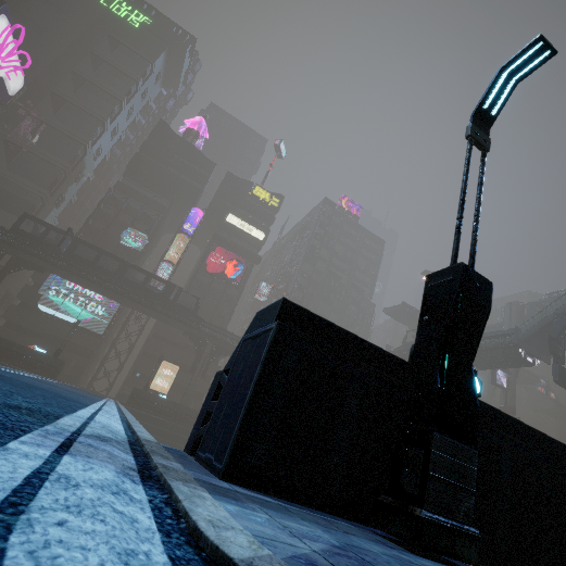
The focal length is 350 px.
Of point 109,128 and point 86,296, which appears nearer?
point 86,296

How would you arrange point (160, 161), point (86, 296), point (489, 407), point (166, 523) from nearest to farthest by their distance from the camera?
point (166, 523) < point (489, 407) < point (86, 296) < point (160, 161)

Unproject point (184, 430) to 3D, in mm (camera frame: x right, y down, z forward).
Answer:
(-11542, 17382, 40978)

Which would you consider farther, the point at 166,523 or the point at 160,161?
the point at 160,161

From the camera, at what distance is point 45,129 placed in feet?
195

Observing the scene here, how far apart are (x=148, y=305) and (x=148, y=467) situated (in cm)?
4448

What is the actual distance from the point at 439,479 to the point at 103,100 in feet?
259

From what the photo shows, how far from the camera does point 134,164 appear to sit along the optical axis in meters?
58.9

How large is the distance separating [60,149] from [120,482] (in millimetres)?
72017

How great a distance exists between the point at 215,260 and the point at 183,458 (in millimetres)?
55694

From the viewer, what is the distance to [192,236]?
60.0m

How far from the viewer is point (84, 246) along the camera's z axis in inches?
1808

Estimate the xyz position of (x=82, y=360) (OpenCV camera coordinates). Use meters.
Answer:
(-27.17, 10.52, 48.01)

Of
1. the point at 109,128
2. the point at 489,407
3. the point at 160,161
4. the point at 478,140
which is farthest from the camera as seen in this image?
the point at 109,128

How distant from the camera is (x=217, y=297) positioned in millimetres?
59513

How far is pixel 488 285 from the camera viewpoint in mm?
4228

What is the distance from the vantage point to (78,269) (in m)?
42.0

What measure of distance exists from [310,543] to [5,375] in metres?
9.24

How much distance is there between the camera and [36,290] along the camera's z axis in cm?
4816

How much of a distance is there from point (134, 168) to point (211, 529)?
214 ft

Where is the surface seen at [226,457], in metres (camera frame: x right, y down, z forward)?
(-0.53, 1.67, 3.31)

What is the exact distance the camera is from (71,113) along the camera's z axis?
62108 mm

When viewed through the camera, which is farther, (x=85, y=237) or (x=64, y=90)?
(x=64, y=90)
